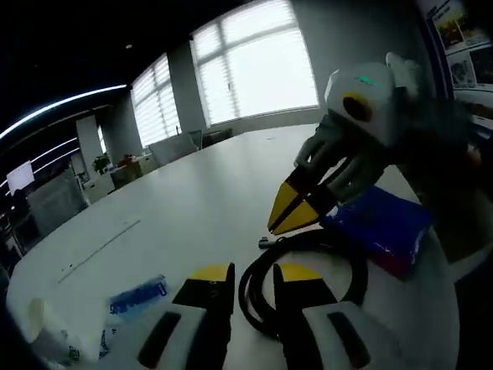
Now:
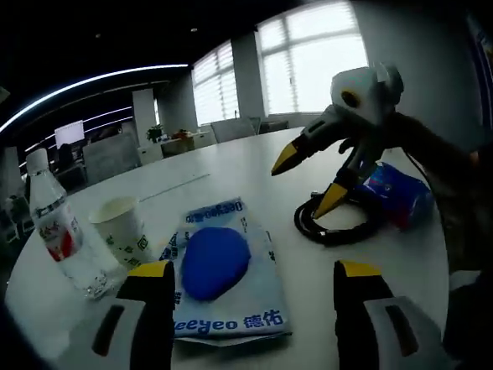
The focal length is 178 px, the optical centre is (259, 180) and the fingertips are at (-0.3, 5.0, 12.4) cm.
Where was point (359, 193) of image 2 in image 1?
[333, 230]
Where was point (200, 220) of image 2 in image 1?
[124, 309]
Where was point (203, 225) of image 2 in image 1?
[127, 318]
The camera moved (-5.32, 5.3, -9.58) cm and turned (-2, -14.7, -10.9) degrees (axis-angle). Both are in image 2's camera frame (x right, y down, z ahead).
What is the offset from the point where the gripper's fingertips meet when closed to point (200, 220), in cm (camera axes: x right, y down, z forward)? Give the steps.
Same point in image 1: (124, 309)
Lens distortion: too large to triangulate
Depth by eye ≈ 25.1 cm
Right of the camera ≈ -8.8 cm
Down from the camera ≈ 5.9 cm
Offset = (right, down, depth) − fingertips = (-8.8, 5.9, 25.1) − (-0.3, 5.0, 12.4) = (-8.5, 0.9, 12.7) cm
Would closing now pinch that exact spot? no
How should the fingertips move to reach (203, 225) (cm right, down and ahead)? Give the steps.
Same point in image 1: (127, 318)
Lens distortion: too large to triangulate
Depth by eye ≈ 24.1 cm
Right of the camera ≈ -8.1 cm
Down from the camera ≈ 6.4 cm
Offset = (right, down, depth) − fingertips = (-8.1, 6.4, 24.1) − (-0.3, 5.0, 12.4) = (-7.8, 1.4, 11.7) cm
Would closing now pinch that exact spot? no
